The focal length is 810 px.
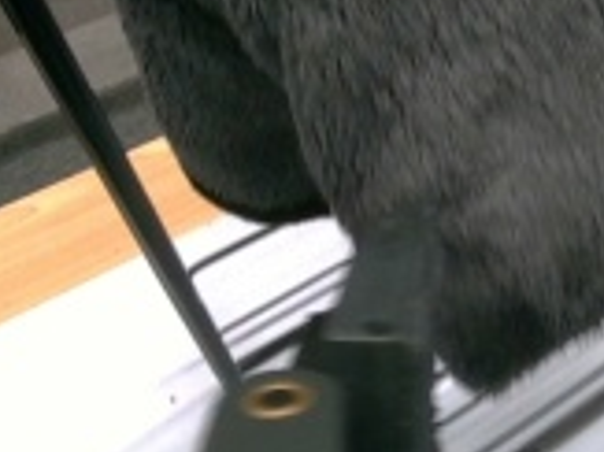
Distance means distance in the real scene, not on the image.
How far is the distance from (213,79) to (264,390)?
8.4cm

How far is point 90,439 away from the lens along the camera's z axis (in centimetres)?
36.4

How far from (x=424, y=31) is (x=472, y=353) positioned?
2.09 inches

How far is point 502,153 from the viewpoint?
0.421ft

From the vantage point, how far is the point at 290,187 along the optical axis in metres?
0.172

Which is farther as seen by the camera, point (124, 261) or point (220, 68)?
point (124, 261)

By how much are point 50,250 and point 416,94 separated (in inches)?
14.28

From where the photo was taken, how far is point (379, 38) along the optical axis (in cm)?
12.8

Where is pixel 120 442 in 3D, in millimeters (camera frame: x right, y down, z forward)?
(-74, 92, 361)

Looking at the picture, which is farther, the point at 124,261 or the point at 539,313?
the point at 124,261

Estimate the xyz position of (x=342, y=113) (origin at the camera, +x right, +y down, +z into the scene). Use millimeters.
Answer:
(7, -18, 131)

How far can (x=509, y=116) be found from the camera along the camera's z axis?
0.129 meters

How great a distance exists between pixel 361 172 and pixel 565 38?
4.0cm

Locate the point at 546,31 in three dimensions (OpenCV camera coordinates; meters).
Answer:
(0.040, -0.032, 0.128)

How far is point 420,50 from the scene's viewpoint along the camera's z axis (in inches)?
5.06

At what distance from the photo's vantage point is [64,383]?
385mm

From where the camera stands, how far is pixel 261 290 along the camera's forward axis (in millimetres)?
397

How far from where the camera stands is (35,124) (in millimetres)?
1489

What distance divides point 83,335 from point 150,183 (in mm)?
111

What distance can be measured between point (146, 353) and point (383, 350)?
326 mm
